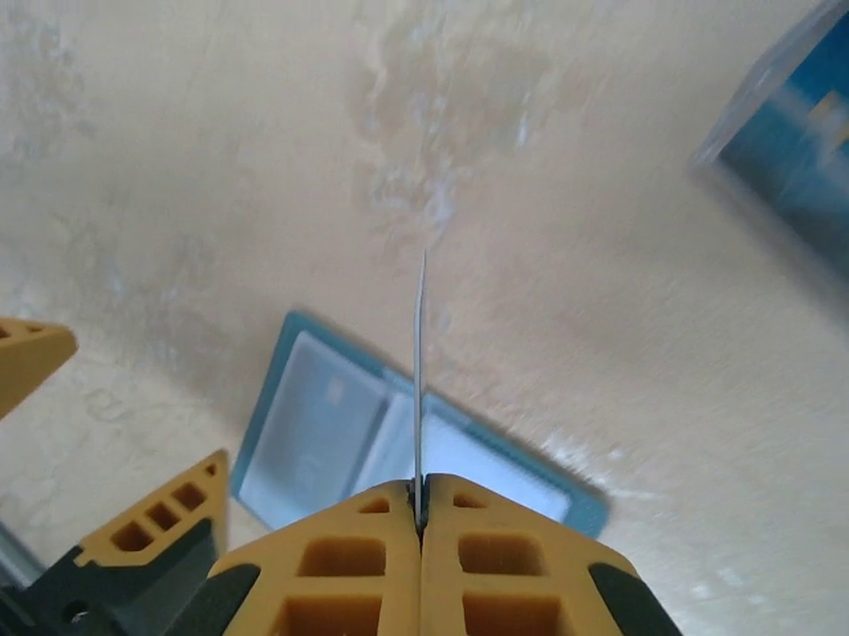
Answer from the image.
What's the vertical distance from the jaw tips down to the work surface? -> 10.7 cm
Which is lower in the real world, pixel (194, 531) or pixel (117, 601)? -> Pixel (194, 531)
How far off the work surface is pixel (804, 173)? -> 2.2 cm
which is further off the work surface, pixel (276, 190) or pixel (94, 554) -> Pixel (94, 554)
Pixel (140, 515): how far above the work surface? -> 8.6 cm
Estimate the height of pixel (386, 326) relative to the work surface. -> 0.0 cm
